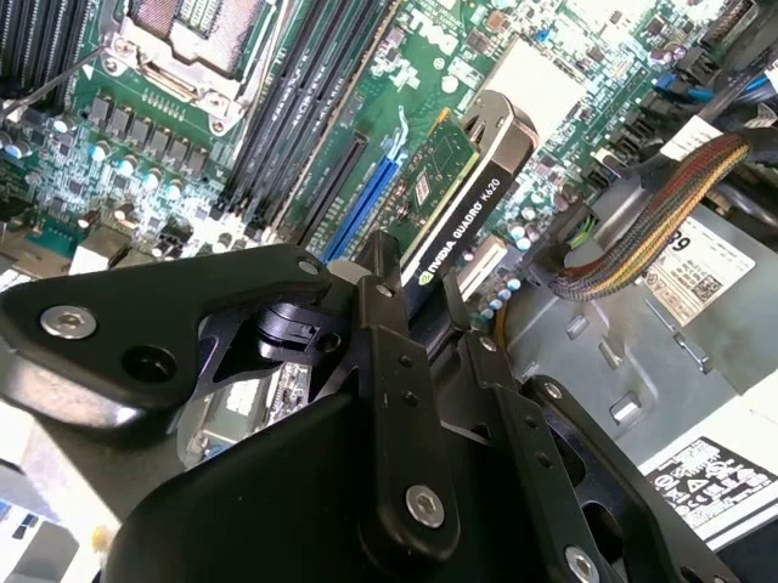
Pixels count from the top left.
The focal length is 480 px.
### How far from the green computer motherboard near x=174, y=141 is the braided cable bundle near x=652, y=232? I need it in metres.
approx. 0.239 metres

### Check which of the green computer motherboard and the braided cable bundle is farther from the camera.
the green computer motherboard

